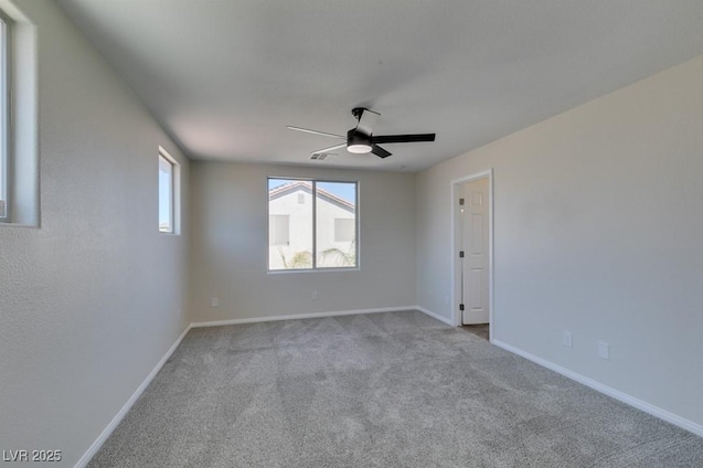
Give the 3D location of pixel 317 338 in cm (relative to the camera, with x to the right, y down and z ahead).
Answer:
(-43, 132, 409)

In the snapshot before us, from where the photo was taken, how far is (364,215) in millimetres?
5453

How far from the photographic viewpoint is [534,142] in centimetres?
327

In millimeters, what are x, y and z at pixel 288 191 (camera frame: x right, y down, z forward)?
(-1001, -677, 5162)

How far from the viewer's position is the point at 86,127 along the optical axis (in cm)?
183

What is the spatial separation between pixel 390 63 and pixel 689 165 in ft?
6.75

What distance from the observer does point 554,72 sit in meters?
2.21

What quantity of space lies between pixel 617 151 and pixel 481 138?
54.2 inches

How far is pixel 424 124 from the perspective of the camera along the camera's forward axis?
3.20 m

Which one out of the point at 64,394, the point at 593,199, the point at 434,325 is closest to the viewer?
the point at 64,394

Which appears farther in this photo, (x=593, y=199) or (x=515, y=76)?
(x=593, y=199)

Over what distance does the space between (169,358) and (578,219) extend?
4.19 metres

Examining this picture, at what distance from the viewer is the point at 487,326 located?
4691mm

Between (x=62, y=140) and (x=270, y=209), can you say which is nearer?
(x=62, y=140)

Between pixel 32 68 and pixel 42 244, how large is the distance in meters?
0.77

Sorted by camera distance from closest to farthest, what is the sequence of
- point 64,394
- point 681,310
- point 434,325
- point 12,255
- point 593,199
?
1. point 12,255
2. point 64,394
3. point 681,310
4. point 593,199
5. point 434,325

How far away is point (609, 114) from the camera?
8.45ft

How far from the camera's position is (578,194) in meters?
2.84

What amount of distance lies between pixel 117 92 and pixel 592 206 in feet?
12.3

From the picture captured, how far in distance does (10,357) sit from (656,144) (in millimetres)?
3795

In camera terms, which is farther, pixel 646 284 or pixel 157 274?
pixel 157 274

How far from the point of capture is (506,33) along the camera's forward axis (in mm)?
1785

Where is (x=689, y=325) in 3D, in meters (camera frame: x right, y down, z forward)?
(2.21, 0.60, 2.11)
